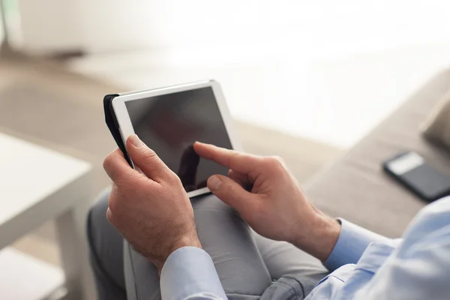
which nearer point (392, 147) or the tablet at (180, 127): tablet at (180, 127)
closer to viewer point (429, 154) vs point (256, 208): point (256, 208)
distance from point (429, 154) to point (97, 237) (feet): 2
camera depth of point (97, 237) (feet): 4
